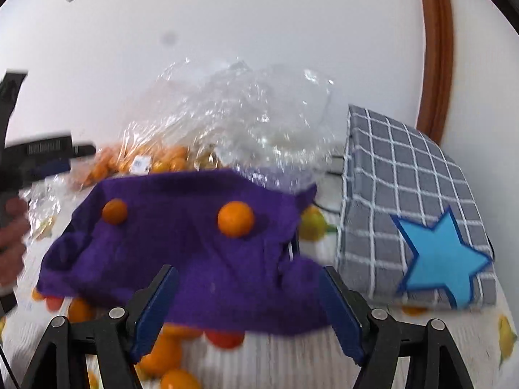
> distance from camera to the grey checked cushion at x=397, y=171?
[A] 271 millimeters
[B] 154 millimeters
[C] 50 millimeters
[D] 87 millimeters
A
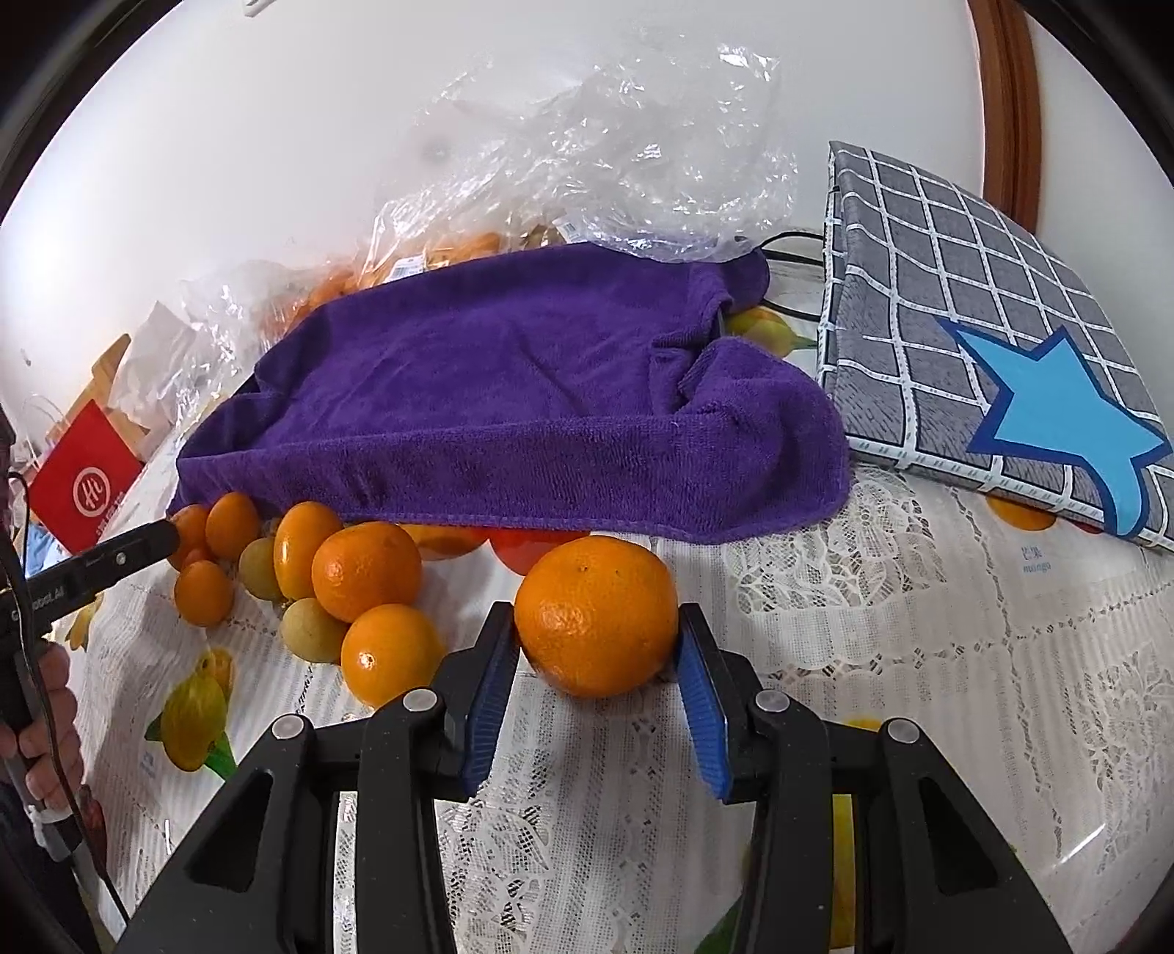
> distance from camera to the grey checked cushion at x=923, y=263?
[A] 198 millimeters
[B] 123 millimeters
A
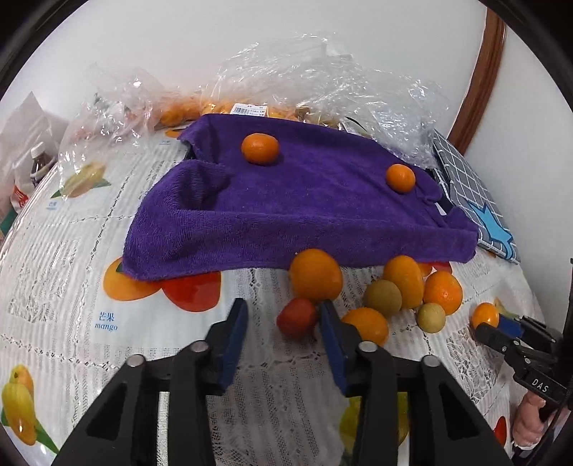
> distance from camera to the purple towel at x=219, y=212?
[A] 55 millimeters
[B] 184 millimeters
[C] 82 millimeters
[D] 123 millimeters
D
